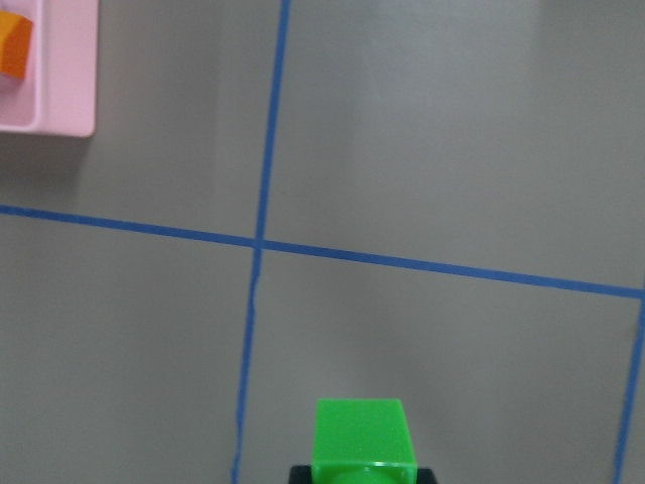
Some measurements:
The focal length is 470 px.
Estimate depth: the spot at (290, 362).
(1) 76.9cm
(2) 51.0cm
(2)
Estimate how far from the lens the spot at (139, 372) is.
(1) 31.2cm
(2) 18.4cm
(3) 52.7cm
(3)
What's the camera's distance to the spot at (408, 178)?
(1) 48.5cm
(2) 33.4cm
(1)
Calculate the distance from the spot at (275, 173) to the spot at (139, 372).
(1) 27.2cm
(2) 50.0cm
(3) 14.8cm
(1)
